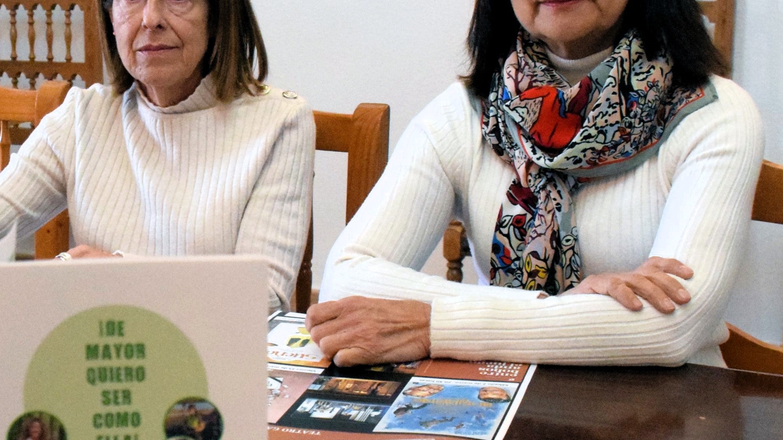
In camera coordinates, the white ribbed sweater @ column 602, row 215 has a depth of 2.24 m.
The woman with dark long hair @ column 564, row 143 appears at a camera distance of 2.20 m.
The distance of the white ribbed sweater @ column 602, row 215 from the point at column 128, row 394 is about 1.10 m.
